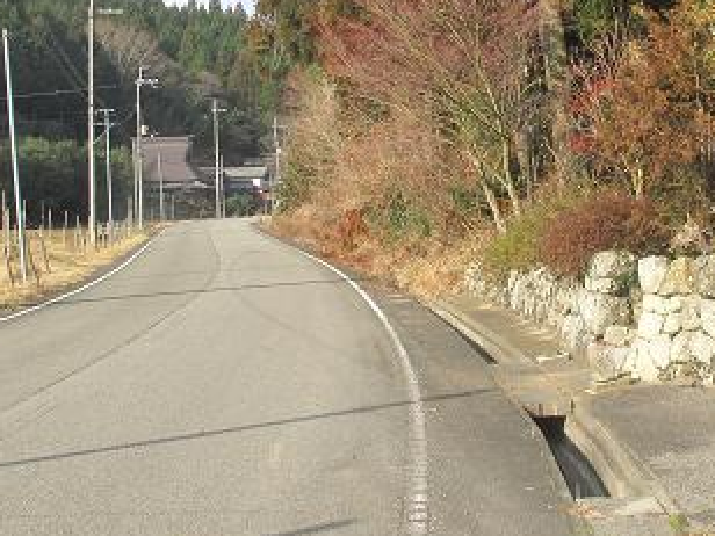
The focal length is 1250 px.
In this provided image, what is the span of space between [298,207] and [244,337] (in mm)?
45347

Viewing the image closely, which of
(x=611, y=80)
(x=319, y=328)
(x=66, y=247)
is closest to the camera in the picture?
(x=611, y=80)

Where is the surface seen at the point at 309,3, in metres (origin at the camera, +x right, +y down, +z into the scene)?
(-1.35, -7.47, 35.19)

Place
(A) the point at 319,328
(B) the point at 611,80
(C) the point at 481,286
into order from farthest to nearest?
(C) the point at 481,286
(A) the point at 319,328
(B) the point at 611,80

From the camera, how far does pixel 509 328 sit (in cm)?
1854

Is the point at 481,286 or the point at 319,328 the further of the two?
the point at 481,286

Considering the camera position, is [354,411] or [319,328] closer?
[354,411]

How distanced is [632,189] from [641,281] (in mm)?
3059

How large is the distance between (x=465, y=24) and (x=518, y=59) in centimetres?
126

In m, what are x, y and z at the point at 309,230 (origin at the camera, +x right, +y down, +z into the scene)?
(-1.96, -1.59, 53.14)

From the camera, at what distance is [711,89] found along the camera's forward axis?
12391 millimetres

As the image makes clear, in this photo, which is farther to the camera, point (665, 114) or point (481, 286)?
point (481, 286)

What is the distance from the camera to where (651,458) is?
8883mm

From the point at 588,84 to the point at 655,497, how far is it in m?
9.53

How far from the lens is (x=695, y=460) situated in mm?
8660

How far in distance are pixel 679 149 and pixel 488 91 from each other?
11443 millimetres

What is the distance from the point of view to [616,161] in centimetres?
1446

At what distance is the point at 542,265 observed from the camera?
1793 centimetres

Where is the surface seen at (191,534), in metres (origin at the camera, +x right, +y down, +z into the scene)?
(-0.88, 1.43, 7.11)

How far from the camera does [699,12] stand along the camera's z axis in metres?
12.1

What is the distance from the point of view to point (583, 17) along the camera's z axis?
19064mm

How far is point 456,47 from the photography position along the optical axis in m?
23.7

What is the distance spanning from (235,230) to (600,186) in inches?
2392
